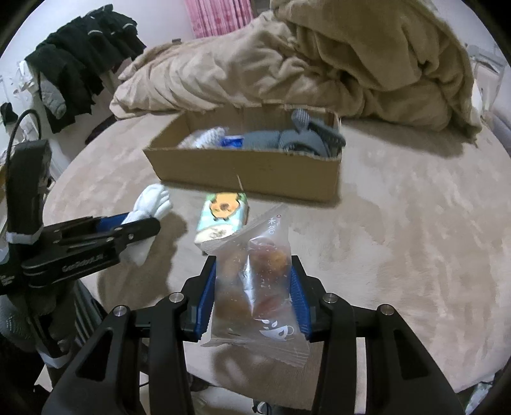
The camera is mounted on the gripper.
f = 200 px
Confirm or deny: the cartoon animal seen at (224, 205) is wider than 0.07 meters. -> No
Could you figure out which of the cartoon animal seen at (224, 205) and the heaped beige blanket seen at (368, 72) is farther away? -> The heaped beige blanket
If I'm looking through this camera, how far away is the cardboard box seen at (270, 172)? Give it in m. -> 0.206 meters
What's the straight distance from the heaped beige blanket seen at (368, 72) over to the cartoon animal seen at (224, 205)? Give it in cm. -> 35.7 centimeters
